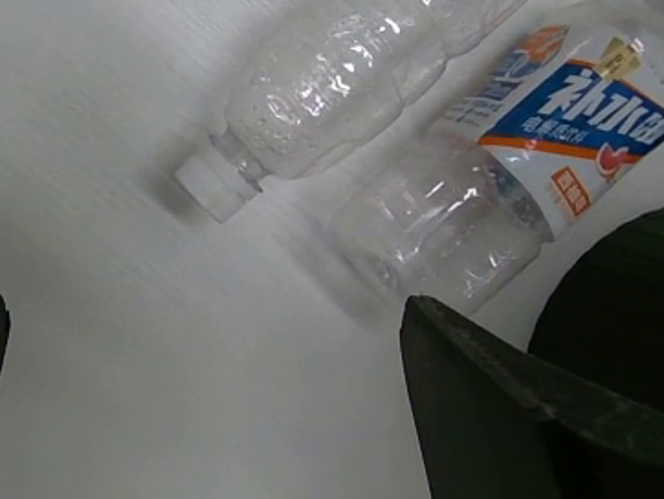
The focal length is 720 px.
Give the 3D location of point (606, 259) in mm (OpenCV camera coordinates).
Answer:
(134, 5, 378)

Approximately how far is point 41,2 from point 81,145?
63 millimetres

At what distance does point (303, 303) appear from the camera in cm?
35.8

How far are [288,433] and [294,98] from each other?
17.8 cm

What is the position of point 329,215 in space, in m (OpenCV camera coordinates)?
(-0.002, -0.016, 0.350)

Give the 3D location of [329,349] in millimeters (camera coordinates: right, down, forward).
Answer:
(-2, 50, 368)

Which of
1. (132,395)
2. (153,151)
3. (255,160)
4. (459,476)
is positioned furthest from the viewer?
(132,395)

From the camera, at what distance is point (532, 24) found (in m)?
0.355

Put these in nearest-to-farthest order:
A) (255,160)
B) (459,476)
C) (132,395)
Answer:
1. (459,476)
2. (255,160)
3. (132,395)

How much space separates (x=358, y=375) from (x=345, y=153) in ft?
0.413

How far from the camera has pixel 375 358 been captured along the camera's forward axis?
0.376 m

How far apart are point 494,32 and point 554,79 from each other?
61 mm

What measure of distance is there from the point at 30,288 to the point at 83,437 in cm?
8.0

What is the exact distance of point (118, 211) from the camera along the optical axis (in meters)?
0.320

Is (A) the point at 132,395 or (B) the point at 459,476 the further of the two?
(A) the point at 132,395

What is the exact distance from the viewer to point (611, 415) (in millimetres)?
91

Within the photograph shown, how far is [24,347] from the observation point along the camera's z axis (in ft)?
1.058

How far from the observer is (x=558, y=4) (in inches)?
14.08

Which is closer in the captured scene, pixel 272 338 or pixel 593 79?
pixel 593 79

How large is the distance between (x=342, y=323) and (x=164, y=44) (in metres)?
0.160

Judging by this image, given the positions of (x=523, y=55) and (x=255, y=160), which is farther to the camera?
(x=523, y=55)

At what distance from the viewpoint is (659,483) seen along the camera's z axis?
6.7 centimetres

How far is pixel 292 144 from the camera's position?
0.941ft
